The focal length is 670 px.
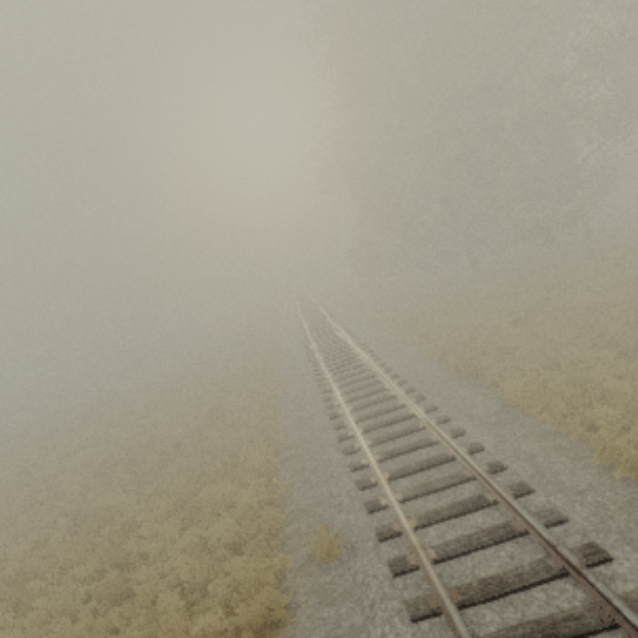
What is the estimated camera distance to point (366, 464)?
13.8 meters

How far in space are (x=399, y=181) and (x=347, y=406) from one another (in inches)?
1084

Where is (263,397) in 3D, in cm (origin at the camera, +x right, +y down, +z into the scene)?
(-228, 331, 2686)

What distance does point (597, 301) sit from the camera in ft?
78.3

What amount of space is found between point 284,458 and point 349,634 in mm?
9249

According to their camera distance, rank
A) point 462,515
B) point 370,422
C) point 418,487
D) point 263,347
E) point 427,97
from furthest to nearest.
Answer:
point 263,347, point 427,97, point 370,422, point 418,487, point 462,515

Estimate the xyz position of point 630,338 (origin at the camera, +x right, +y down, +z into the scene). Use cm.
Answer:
(796, 70, 1808)

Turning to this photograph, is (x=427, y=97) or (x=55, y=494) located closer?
(x=55, y=494)

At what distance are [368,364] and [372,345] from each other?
4.36 metres

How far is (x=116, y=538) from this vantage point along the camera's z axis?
1524 centimetres

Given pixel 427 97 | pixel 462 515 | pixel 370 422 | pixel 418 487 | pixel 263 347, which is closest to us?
pixel 462 515

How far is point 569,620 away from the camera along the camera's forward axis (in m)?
6.80

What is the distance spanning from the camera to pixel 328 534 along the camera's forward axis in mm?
10284

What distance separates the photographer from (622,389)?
14.5m

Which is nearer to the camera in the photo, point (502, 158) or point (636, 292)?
point (636, 292)

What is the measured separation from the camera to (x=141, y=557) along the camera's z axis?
45.7 ft

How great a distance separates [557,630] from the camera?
21.9ft

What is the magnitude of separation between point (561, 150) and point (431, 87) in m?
7.98

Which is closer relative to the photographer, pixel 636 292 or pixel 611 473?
pixel 611 473

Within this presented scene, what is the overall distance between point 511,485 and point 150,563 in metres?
7.76

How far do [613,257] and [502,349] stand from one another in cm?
1116
